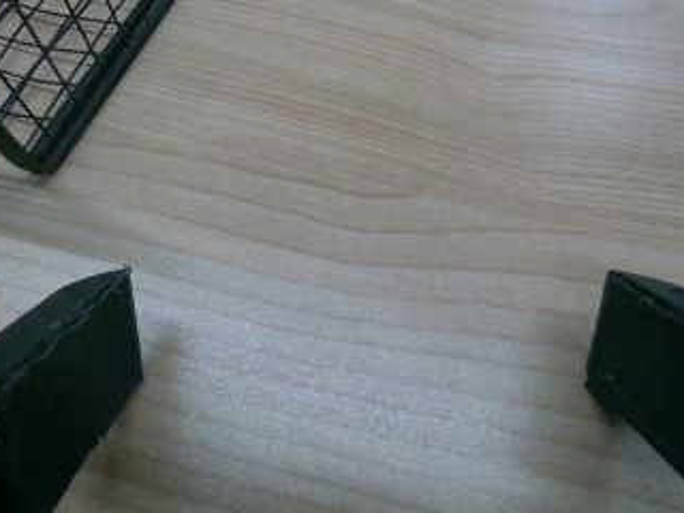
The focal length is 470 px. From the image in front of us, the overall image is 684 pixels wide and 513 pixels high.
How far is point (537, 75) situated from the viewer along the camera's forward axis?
0.445ft

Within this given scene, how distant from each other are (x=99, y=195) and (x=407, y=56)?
0.094 m

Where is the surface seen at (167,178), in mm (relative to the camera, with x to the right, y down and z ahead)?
(-44, -20, 115)

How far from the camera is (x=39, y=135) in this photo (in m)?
0.118

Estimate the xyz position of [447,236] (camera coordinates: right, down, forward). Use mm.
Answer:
(25, -5, 111)

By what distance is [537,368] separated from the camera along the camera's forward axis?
0.097 metres

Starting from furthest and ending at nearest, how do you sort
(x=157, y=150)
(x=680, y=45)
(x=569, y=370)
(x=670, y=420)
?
(x=680, y=45) > (x=157, y=150) > (x=569, y=370) > (x=670, y=420)

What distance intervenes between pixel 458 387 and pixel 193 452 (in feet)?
0.176

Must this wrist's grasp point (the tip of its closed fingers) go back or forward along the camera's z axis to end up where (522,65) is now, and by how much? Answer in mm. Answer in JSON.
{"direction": "forward", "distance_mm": 25}

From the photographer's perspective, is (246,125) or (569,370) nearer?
(569,370)

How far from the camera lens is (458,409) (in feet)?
0.305

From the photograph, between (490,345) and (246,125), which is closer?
(490,345)

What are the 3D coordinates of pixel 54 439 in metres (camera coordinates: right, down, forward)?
(-0.039, 0.024, 0.060)

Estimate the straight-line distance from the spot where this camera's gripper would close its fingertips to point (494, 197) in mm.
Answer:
41

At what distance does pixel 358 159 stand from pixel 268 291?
0.139ft

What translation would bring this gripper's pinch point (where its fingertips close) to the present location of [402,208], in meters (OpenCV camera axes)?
(0.011, -0.020, 0.001)

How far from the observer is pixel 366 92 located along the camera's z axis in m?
0.131

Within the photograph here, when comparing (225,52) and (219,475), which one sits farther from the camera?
(225,52)

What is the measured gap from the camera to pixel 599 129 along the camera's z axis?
127 mm

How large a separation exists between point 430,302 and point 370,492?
0.132 feet

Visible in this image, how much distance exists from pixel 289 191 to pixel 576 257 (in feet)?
0.227

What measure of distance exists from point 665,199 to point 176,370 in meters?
0.122

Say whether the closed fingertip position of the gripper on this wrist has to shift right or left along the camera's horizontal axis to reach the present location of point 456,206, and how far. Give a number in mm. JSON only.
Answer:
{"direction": "right", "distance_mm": 24}

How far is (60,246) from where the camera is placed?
10.6cm

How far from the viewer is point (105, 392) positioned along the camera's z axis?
2.83 inches

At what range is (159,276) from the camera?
10.3 centimetres

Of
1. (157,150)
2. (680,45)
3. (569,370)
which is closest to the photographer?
(569,370)
